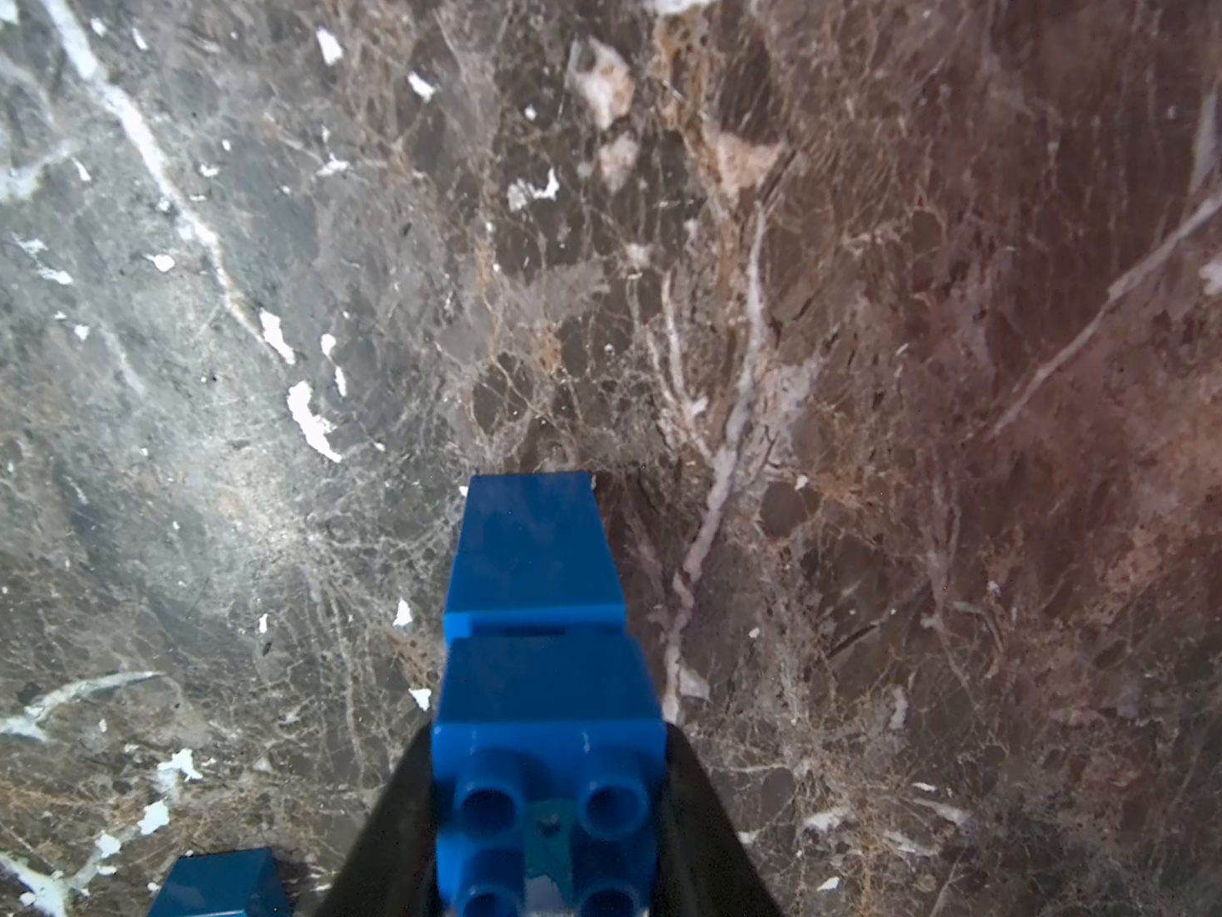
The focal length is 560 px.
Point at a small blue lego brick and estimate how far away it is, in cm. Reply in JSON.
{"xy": [215, 883], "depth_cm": 18.1}
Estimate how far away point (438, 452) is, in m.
0.15
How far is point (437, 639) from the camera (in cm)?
16.6
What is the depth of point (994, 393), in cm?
14.9
